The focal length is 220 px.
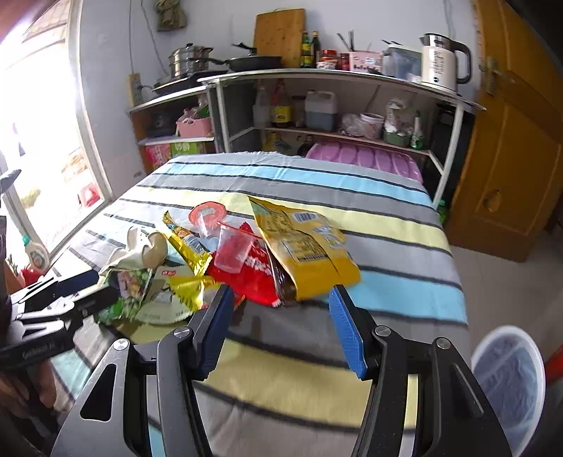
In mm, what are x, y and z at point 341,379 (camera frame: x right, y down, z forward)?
(46, 107, 132)

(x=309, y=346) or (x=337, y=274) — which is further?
(x=337, y=274)

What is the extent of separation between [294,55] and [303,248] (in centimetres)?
117.1

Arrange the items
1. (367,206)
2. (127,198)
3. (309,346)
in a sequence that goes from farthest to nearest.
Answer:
(127,198)
(367,206)
(309,346)

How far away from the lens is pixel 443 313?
15.9 centimetres

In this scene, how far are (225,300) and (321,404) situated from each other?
0.107m

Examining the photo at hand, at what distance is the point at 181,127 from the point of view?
95.0 cm

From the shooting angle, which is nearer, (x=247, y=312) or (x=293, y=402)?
(x=293, y=402)

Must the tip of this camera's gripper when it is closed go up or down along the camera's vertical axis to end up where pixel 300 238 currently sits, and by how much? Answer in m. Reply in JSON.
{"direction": "up", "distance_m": 0.034}

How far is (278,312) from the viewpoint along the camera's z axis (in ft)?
0.594

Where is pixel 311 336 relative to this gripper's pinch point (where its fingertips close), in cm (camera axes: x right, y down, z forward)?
(2.5, 4.5, 3.3)

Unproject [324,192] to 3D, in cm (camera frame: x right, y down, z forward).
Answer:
(6.9, -6.7, 32.4)

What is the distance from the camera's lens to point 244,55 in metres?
0.975

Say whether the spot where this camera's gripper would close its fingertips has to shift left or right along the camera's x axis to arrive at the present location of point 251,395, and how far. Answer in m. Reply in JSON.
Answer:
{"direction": "left", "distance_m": 0.022}

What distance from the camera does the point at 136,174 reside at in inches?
48.02

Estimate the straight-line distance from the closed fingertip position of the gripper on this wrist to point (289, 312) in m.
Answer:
0.060

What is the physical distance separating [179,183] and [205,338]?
0.374 m

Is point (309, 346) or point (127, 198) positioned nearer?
point (309, 346)

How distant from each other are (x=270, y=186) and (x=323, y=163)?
0.125m

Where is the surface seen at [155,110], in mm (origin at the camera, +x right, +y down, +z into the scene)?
(-805, -807, 1049)

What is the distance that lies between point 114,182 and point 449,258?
5.271ft

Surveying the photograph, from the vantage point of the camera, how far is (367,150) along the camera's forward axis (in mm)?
1000

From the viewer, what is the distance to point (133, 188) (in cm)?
39.0

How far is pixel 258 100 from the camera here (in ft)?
3.298

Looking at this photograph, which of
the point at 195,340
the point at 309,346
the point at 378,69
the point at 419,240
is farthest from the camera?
the point at 378,69

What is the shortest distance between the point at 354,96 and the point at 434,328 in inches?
47.70

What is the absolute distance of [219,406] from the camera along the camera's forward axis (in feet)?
0.387
